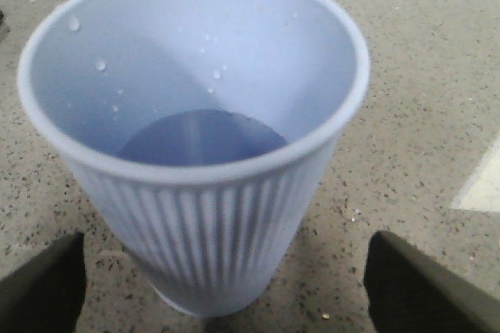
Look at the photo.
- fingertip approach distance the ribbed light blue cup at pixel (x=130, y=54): 3.6 cm
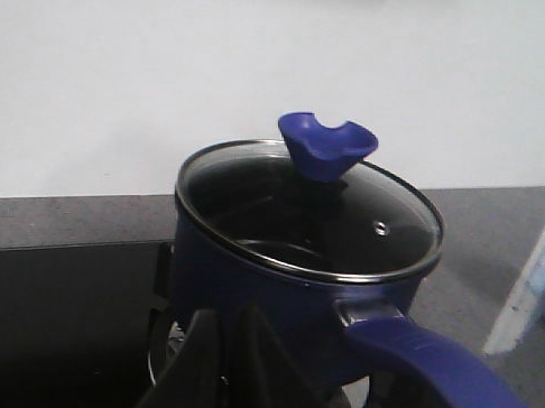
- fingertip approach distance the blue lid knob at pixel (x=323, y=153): 20.4 cm
